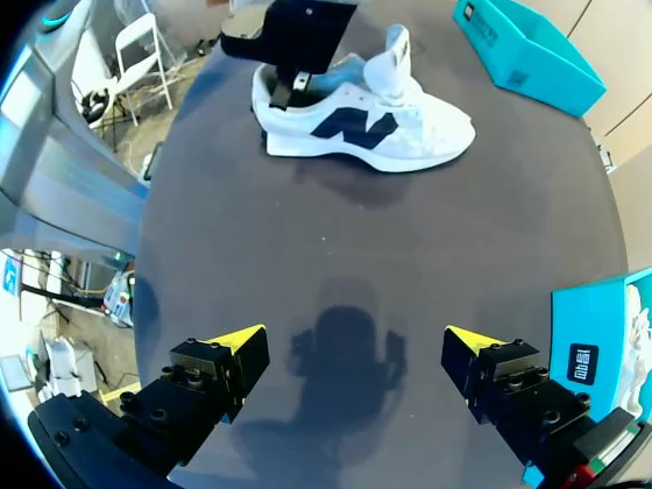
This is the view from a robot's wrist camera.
Operator: Looking at this photo, would you say the surface at (340, 162) is nearer to the camera than the surface at (321, 417)? (yes/no)
Robot: no
Operator: Looking at this photo, would you say the surface at (254, 224) is nearer to the camera than the surface at (511, 370)? (yes/no)
Robot: no
Operator: Looking at this photo, would you say the surface at (282, 419) is nearer to the camera than the surface at (377, 75)? (yes/no)
Robot: no
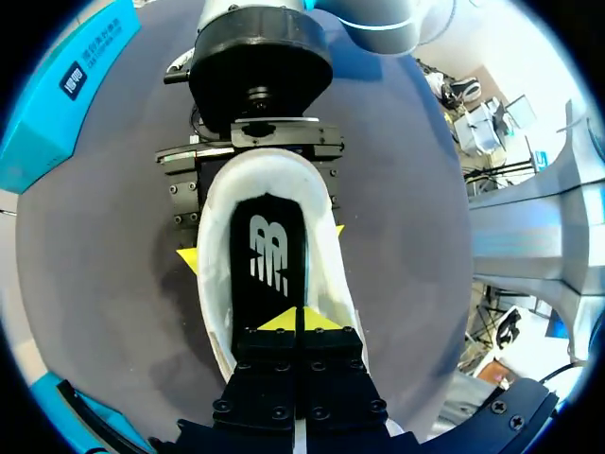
Operator: Looking at this photo, would you say the surface at (388, 145) is nearer to the camera than the surface at (207, 256)? (yes/no)
Robot: no
Operator: Looking at this photo, would you say the surface at (373, 333) is nearer to the camera than the surface at (289, 331)? (yes/no)
Robot: no
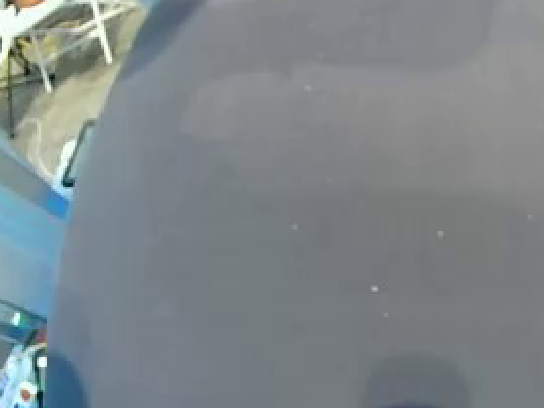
Operator: Looking at this photo, would you say the surface at (177, 33) is nearer to the camera than the surface at (281, 130)? (yes/no)
Robot: no
Operator: Looking at this photo, would you say the surface at (404, 301) is nearer to the camera than the surface at (268, 108)? (yes/no)
Robot: yes
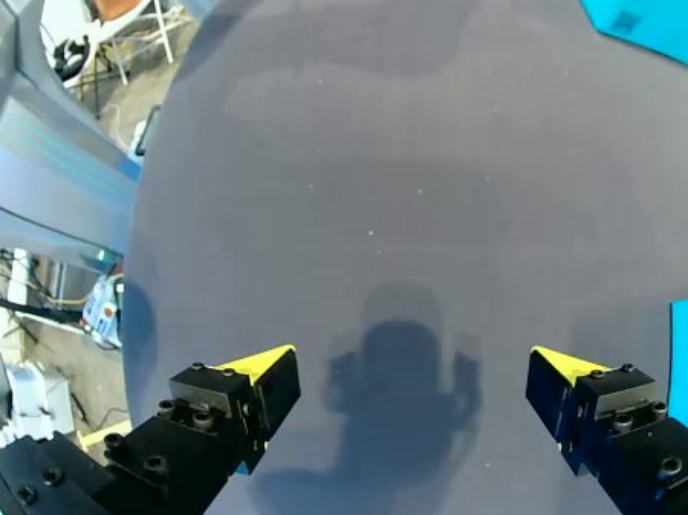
Operator: Looking at this photo, would you say the surface at (551, 5) is nearer to the camera than the surface at (531, 422)? (yes/no)
Robot: no
Operator: Looking at this photo, would you say the surface at (621, 204) is nearer to the camera than the surface at (259, 421)? (yes/no)
Robot: no
